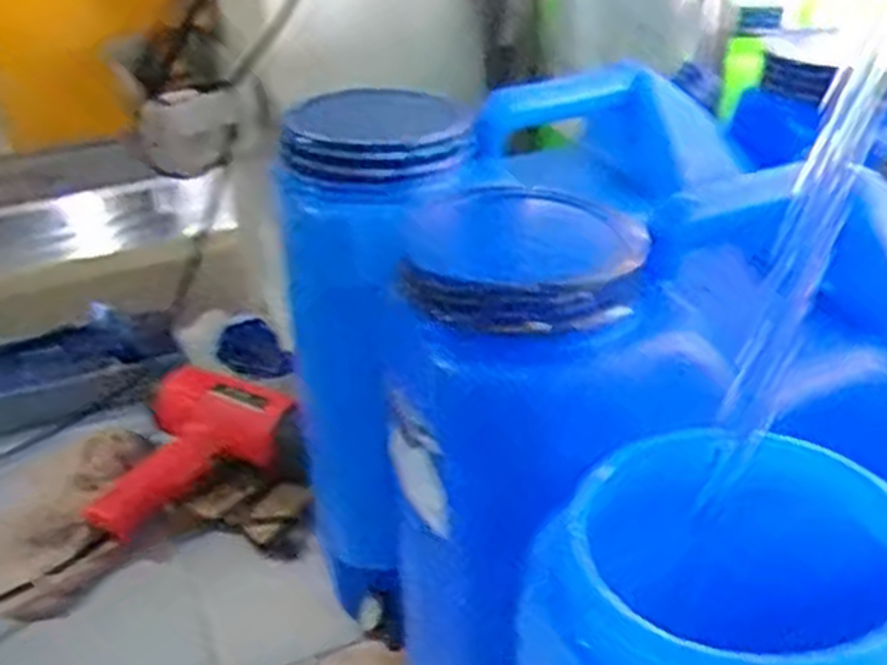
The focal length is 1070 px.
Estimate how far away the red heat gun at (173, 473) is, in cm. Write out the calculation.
Edges: (83, 514), (295, 435)
Real span ≈ 21.6 cm
Apparent span = √((295 - 83)² + (514 - 435)²) = 226 px
Depth = focal length · real span / apparent span = 1070 · 21.6 / 226 = 102.3 cm
